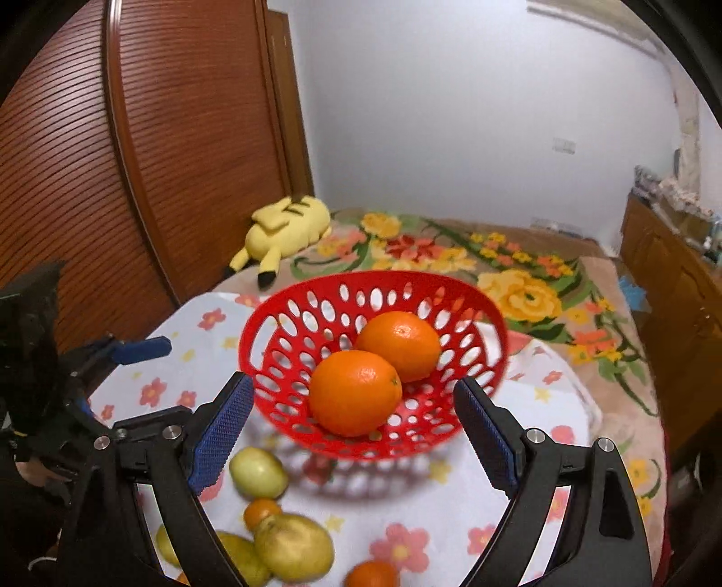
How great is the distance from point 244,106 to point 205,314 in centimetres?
90.7

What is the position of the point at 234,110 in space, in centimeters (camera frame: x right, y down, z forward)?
(-46.0, -72.8, 81.9)

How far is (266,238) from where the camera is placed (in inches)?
38.59

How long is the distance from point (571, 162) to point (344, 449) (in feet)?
6.863

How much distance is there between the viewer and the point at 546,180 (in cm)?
144.3

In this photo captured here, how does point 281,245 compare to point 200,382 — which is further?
point 281,245

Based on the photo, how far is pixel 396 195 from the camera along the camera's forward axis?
2.059 meters

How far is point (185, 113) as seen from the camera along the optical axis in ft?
2.110

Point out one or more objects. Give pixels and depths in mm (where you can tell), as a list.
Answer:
- floral bedspread [519,280]: 874 mm
- slatted wooden wardrobe [136,149]

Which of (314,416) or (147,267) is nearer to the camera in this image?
(314,416)

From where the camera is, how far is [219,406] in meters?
0.084

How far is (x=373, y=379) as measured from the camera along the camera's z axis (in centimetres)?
22.3

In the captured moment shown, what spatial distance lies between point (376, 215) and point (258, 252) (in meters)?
0.645

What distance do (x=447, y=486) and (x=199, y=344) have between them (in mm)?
398

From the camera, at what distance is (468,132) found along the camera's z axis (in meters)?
1.514

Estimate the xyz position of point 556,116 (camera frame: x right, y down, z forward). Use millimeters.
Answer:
(1307, -1176, 1133)

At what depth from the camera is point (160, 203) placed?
682mm

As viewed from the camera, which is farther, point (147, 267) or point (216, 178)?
point (216, 178)
